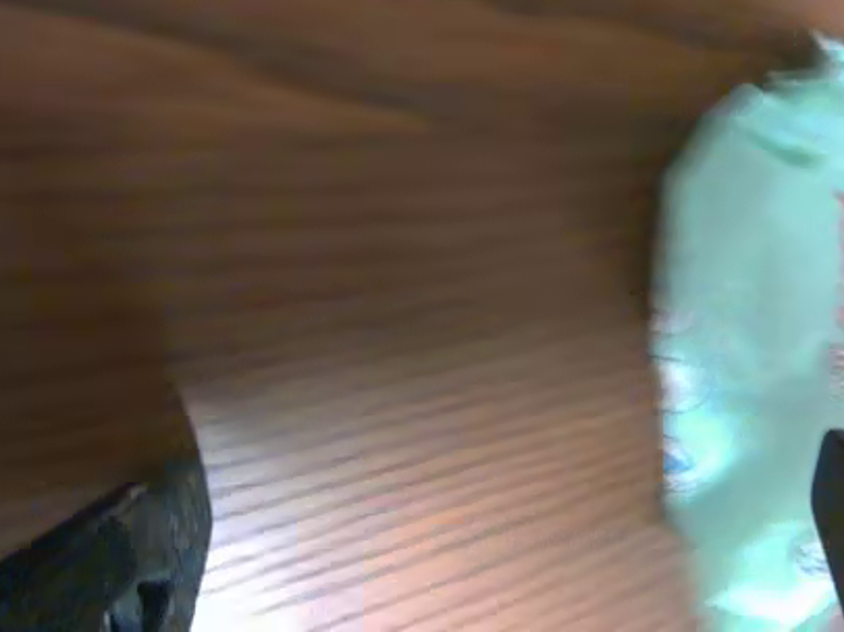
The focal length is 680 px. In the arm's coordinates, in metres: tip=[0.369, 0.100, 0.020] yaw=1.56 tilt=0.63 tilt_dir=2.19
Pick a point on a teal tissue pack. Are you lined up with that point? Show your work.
Teal tissue pack: at (790, 260)
Going straight down, the gripper lands at: (408, 441)
Gap right in the image: about 0.081 m
Gap up in the image: about 0.030 m
Image right, in the arm's axes = (cos(yaw), sin(yaw)) = (cos(1.56), sin(1.56)) = (0.011, 1.000)
Image up, in the arm's axes = (-sin(yaw), cos(yaw)) = (-1.000, 0.011)
Move = gap right * image right + gap up * image up = 0.081 * (0.011, 1.000) + 0.030 * (-1.000, 0.011) = (-0.029, 0.081) m
New position = tip + move = (0.369, 0.100) + (-0.029, 0.081) = (0.340, 0.181) m
Distance to move = sqrt((-0.029)^2 + 0.081^2) = 0.086 m
Lined up (within 0.02 m)? 0.086 >= 0.02, so no
